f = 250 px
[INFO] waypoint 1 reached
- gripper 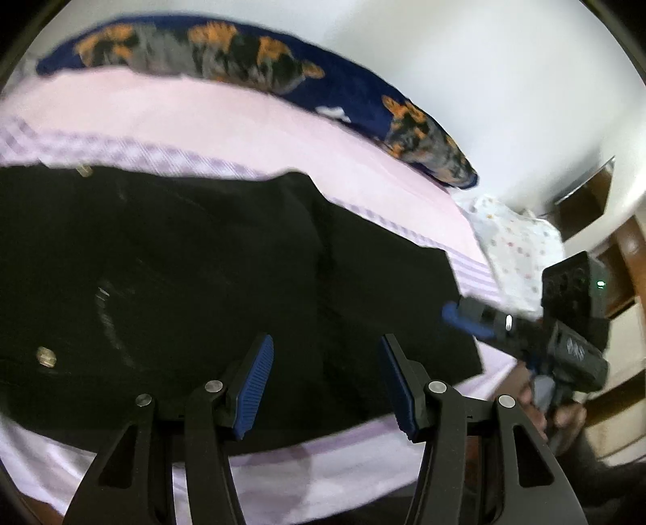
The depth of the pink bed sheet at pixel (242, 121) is 10.8 inches.
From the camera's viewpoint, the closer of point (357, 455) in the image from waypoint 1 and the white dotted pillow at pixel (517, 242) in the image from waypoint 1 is point (357, 455) in the image from waypoint 1.
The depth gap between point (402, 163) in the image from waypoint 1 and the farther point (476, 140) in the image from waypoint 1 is 3.3 inches.
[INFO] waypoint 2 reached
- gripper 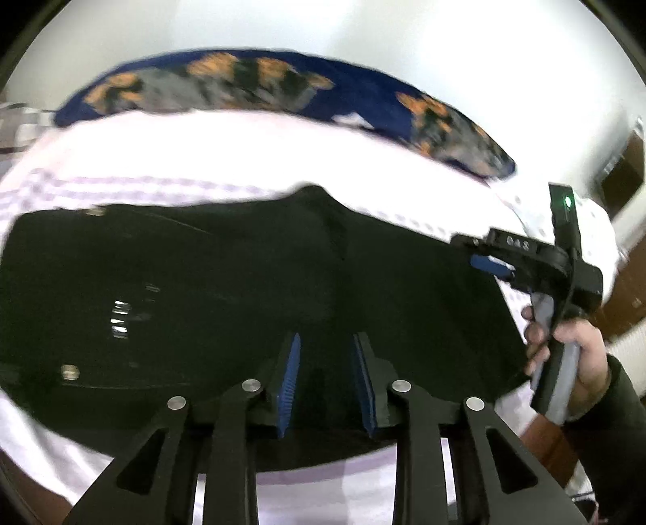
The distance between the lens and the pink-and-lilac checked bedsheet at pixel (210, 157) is 10.0 inches.
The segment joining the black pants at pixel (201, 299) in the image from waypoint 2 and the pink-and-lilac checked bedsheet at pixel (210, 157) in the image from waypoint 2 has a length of 7.7 inches.
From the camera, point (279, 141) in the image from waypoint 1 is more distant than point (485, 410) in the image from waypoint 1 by 9.0 inches.
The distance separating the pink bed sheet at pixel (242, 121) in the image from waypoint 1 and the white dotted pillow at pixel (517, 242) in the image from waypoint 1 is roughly 44.8 inches.
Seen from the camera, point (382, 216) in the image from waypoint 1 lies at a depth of 13.9 inches.
